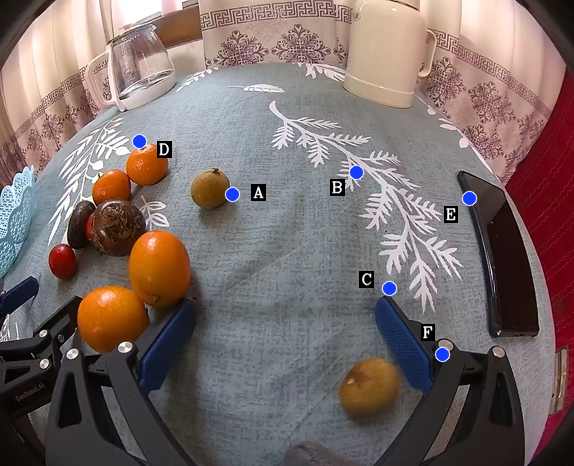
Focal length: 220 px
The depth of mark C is 0.114 m.
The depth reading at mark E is 0.151 m.
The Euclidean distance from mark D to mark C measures 0.314 m.
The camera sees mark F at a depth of 0.056 m.
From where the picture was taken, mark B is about 0.169 m away.
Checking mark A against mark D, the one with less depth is mark A.
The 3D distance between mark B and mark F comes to 0.148 m.
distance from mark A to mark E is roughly 0.211 m
